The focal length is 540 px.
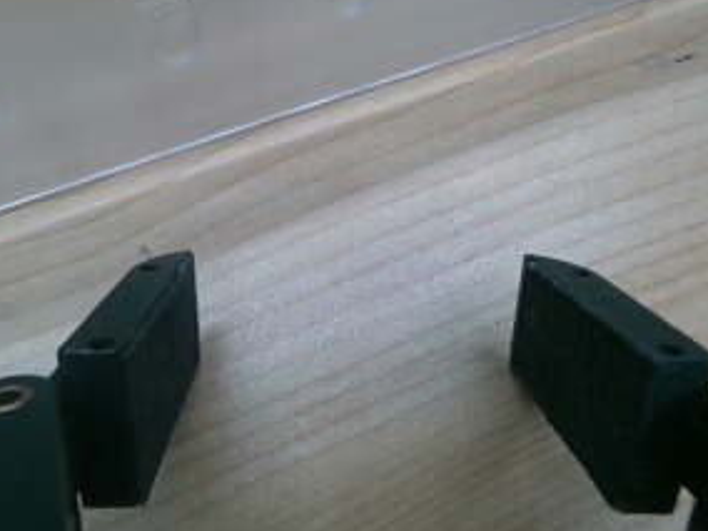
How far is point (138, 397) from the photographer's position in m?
0.073

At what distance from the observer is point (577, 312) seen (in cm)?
9.8

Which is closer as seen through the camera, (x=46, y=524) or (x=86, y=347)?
(x=46, y=524)

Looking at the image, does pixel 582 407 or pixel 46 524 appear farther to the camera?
pixel 582 407

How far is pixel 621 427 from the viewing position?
0.088 metres

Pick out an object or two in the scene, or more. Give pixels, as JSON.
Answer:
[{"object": "clear plastic plate", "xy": [153, 66]}]

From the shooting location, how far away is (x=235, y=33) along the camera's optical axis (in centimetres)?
14.4

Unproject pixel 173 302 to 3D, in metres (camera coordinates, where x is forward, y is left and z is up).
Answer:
(0.088, 0.030, -0.006)

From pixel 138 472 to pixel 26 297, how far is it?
3.80 inches

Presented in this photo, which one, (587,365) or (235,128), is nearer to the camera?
(587,365)

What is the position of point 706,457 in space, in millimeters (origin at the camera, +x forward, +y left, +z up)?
(80, -49, -27)

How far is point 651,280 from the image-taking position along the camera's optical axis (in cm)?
16.9

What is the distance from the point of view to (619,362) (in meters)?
0.088

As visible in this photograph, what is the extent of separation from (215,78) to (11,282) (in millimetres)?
83

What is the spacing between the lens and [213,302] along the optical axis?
0.495 ft

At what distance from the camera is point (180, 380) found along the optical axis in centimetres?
9.4

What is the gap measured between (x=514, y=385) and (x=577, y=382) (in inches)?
2.02
